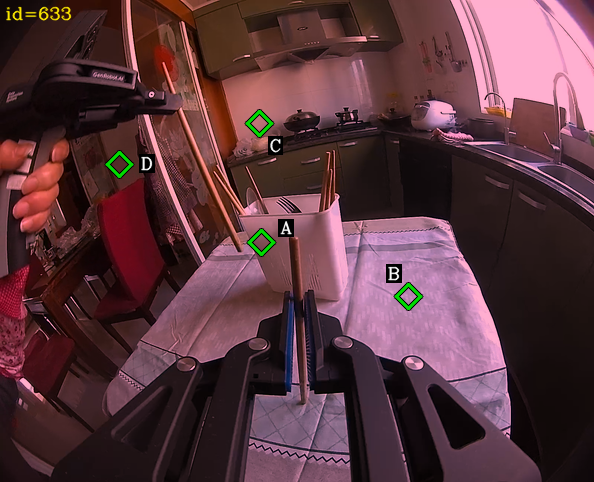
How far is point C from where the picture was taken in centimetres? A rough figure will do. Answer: 202
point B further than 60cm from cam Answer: no
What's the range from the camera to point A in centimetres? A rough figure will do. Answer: 34
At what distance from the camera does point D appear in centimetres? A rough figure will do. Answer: 214
